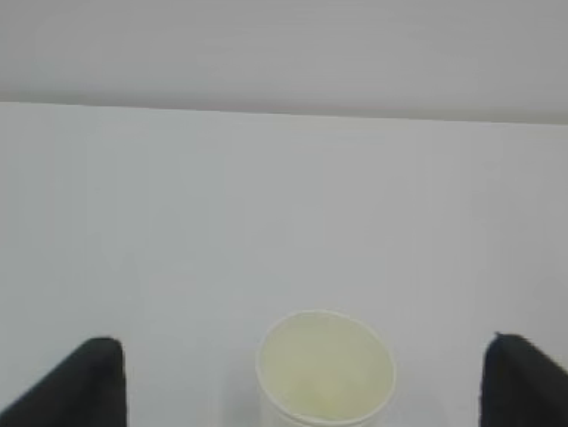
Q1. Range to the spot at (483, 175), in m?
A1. Depth: 0.68 metres.

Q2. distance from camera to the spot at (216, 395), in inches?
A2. The spot at (216, 395) sits about 18 inches away.

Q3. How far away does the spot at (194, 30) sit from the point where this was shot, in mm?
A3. Somewhere near 698 millimetres.

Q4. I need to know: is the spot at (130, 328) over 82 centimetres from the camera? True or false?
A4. False

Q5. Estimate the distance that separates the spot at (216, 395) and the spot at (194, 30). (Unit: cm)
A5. My estimate is 38 centimetres.

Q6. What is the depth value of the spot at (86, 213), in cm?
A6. Depth: 59 centimetres.

